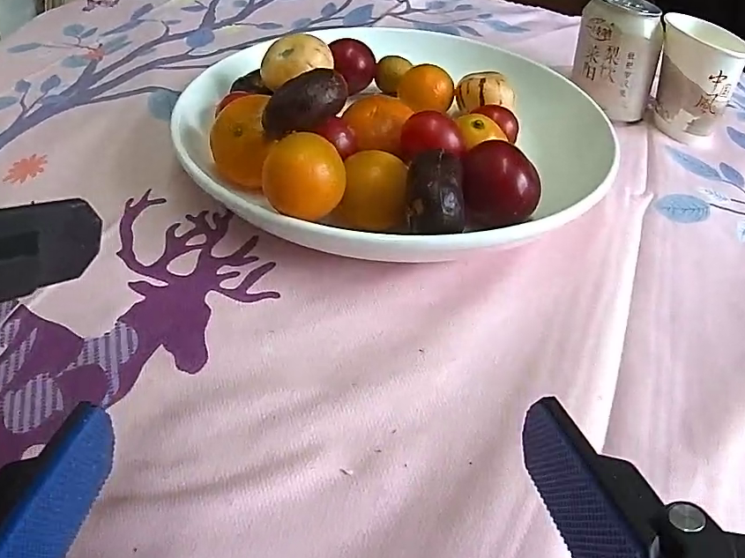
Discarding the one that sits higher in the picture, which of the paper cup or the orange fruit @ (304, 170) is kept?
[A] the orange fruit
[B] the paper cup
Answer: [A]
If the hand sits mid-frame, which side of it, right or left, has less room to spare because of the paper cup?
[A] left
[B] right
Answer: [B]
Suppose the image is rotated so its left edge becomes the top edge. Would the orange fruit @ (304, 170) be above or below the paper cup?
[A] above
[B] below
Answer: [A]
